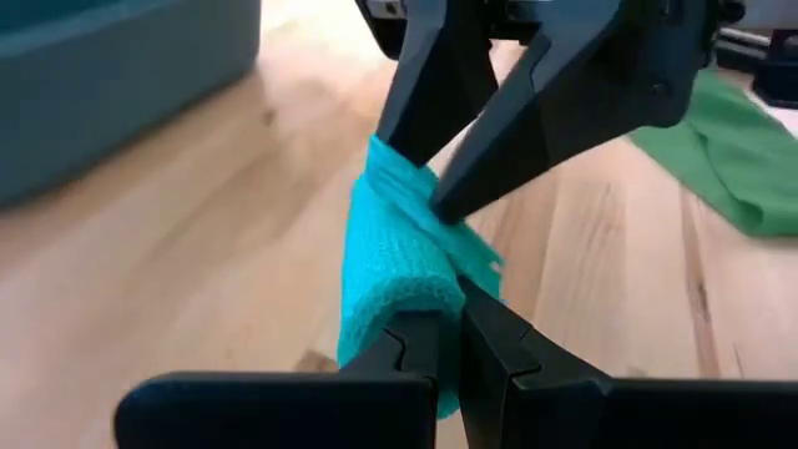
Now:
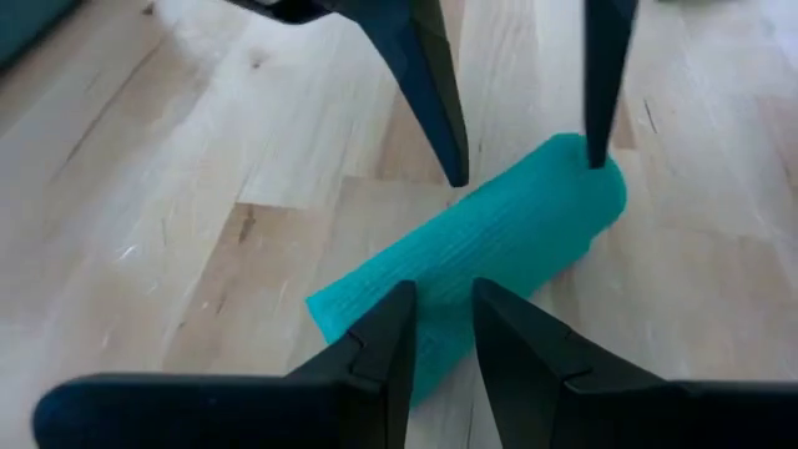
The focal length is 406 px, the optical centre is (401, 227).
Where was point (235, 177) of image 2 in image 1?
[311, 320]
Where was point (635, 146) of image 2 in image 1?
hidden
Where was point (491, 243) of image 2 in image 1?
out of view
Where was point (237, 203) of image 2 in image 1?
[310, 351]
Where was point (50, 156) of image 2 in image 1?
[142, 243]
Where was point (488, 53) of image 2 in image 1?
[576, 248]
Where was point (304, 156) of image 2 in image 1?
hidden
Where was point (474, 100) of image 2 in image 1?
[559, 299]
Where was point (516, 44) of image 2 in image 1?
[605, 246]
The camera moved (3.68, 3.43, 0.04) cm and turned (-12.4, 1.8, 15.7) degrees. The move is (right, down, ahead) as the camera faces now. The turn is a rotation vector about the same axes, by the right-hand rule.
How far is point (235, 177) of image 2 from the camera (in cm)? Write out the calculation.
In image 1: (311, 320)
Lens distortion: small
Corrected for the turn = (311, 320) rotated by (12.4, -1.8, -15.7) degrees = (317, 254)
Disparity in x = 317 − 235 = 82 px
Pixels from centre = 317 − 401 = -84 px
Depth = (focal length × move right − pixels from centre × move ahead) / disparity = (406 × 3.68 − (-84) × 0.04) / 82 = (1494.08 − (-3.36)) / 82 = 1497.44 / 82 = 18.3 cm
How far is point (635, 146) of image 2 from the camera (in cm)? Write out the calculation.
In image 1: hidden, so can't triangulate
Depth by eye ≈ 18.5 cm
